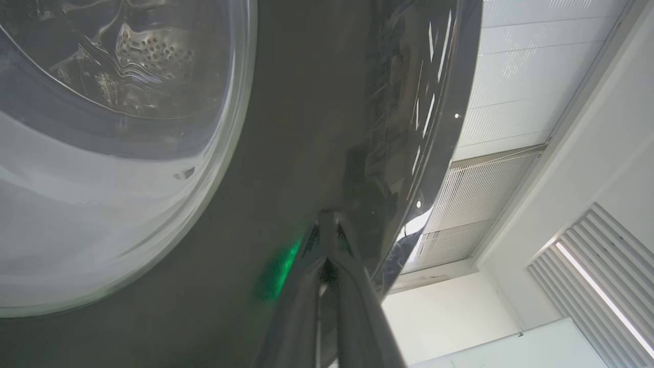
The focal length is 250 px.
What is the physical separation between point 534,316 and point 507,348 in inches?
59.60

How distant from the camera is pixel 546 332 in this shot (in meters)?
1.210

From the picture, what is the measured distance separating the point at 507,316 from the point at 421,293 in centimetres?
80.1

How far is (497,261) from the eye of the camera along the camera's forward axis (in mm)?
2501

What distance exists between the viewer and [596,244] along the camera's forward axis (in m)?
1.735

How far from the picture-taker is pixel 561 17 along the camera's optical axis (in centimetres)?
120.0

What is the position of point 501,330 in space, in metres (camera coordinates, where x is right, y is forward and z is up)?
(1.605, 2.213, -1.409)

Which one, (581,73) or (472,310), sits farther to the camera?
(472,310)

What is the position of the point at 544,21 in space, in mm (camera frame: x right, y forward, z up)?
(1117, 1208, 805)

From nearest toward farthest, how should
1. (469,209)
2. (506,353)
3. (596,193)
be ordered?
(506,353)
(596,193)
(469,209)

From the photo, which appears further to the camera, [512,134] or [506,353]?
[512,134]

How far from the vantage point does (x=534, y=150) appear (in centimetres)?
184.7

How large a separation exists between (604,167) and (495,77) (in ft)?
3.465

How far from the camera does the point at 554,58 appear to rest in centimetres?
136.0

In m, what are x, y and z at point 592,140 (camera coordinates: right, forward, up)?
(1.815, 1.606, 0.255)

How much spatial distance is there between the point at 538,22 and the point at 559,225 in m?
1.583

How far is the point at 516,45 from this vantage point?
1279mm

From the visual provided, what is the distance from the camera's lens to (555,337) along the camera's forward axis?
3.913 ft

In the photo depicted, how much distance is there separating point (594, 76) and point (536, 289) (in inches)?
71.19

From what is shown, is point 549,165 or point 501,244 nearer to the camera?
point 549,165

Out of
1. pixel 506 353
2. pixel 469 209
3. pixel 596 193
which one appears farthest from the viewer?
pixel 469 209

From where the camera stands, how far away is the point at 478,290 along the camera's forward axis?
8.292ft

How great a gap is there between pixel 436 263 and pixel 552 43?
87.95 inches
